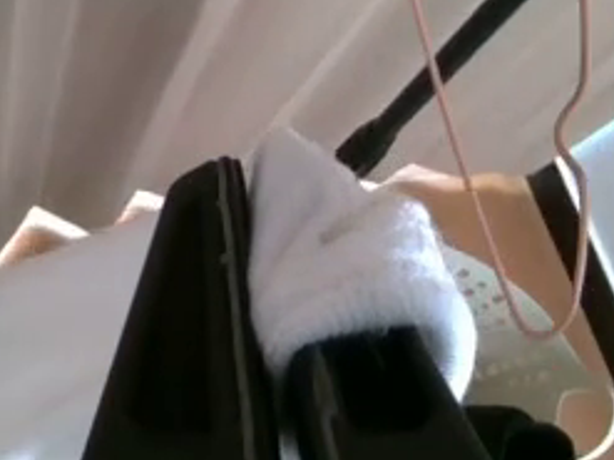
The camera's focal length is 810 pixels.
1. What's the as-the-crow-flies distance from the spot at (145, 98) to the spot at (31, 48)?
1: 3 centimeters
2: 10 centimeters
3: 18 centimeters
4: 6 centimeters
3: 18 centimeters
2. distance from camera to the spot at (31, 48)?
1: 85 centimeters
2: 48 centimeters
1: 85 centimeters
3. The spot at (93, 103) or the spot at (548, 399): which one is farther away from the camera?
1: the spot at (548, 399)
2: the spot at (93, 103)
1: the spot at (548, 399)
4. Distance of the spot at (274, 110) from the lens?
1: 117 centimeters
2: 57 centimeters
1: 117 centimeters
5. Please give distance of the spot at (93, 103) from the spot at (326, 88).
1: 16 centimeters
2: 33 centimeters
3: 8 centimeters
2: 33 centimeters
